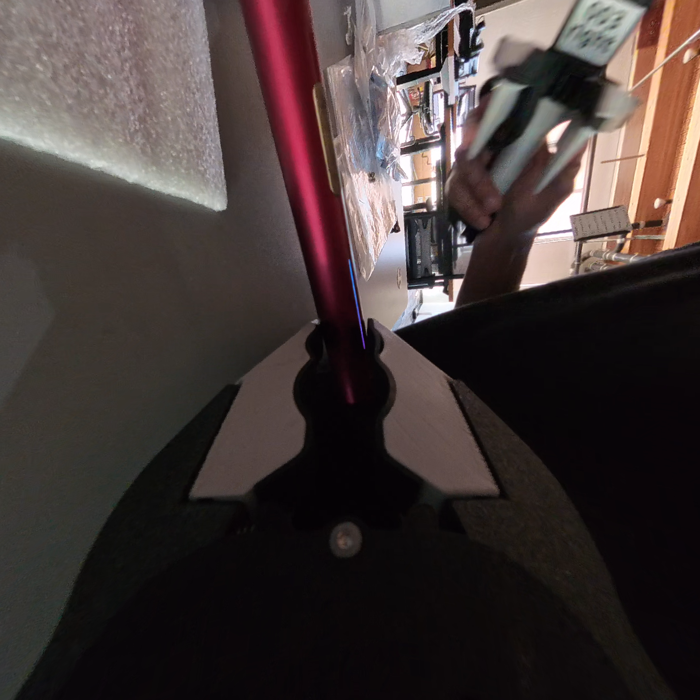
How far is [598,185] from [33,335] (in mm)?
6634

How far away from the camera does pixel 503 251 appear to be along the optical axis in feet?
1.00

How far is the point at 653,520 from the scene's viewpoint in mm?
138

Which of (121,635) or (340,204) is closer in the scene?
(121,635)

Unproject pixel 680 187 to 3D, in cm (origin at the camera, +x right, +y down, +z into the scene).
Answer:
(370.0, -182.4, 329.2)

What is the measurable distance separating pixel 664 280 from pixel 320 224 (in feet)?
0.81

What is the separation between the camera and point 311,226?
0.352ft

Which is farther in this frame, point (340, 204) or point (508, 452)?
point (340, 204)

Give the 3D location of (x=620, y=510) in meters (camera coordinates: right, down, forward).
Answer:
(0.133, 0.079, 0.144)

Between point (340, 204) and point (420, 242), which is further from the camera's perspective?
point (420, 242)

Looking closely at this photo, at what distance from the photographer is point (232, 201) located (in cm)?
13.1

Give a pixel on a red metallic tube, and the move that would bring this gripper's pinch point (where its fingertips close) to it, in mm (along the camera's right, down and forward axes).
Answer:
(299,151), offset (-17, -50, -57)

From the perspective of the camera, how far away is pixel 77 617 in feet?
0.15

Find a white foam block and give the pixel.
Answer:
(106, 94)

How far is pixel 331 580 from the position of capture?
4.7 centimetres

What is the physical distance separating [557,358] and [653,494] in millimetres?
83

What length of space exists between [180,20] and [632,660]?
19.7 cm

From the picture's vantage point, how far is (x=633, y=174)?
4204 millimetres

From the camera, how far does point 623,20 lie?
0.662 ft
